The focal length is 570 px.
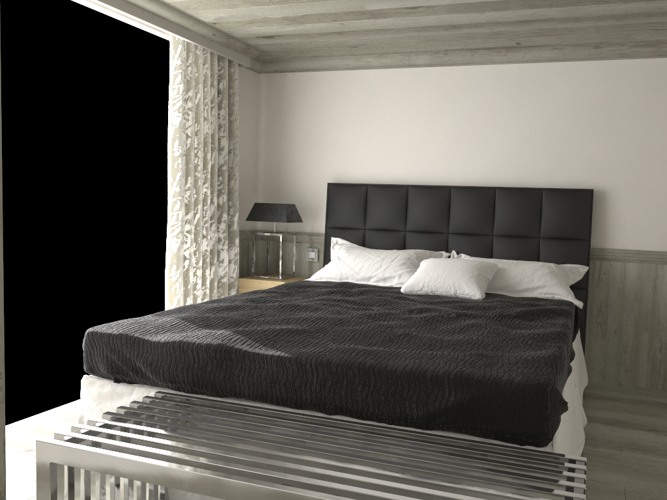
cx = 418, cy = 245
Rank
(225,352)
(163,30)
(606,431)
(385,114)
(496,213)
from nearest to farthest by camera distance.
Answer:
(225,352)
(606,431)
(163,30)
(496,213)
(385,114)

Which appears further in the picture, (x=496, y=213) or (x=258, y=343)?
(x=496, y=213)

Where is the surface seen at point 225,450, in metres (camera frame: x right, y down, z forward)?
(-0.68, 0.72, 2.00)

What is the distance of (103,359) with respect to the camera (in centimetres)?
268

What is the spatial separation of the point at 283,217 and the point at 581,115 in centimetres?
274

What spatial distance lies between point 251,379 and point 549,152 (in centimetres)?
333

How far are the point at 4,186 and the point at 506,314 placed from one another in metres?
3.08

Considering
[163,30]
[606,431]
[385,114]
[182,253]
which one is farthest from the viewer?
[385,114]

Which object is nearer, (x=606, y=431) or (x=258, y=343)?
(x=258, y=343)

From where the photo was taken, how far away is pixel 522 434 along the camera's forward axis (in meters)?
2.12

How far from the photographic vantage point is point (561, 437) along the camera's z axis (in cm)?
237

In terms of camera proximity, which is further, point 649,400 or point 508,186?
point 508,186

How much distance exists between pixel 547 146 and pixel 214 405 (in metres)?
3.49

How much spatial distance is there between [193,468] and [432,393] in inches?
34.5

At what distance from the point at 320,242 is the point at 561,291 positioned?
2.46 metres

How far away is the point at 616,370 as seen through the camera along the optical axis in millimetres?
4784

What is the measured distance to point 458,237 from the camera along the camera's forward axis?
16.4ft

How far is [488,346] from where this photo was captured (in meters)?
2.63

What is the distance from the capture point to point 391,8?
3936 millimetres

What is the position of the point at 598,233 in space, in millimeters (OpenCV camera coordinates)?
(1506, -104, 4775)

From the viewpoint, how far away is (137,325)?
110 inches

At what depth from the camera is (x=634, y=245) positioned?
15.4 ft

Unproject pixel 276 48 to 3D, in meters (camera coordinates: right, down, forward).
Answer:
(-1.26, -1.76, 5.06)
